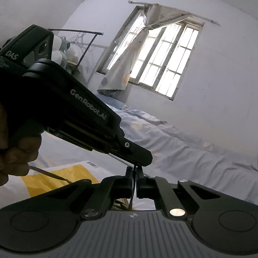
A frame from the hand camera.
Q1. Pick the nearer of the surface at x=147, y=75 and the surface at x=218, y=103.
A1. the surface at x=218, y=103

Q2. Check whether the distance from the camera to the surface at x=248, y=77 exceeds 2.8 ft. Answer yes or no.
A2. yes

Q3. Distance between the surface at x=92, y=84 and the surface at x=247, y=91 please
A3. 5.8 ft

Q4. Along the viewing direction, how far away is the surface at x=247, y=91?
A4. 3.9 ft

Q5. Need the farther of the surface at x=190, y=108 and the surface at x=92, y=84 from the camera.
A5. the surface at x=92, y=84

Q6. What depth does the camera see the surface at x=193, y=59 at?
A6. 4.5 ft

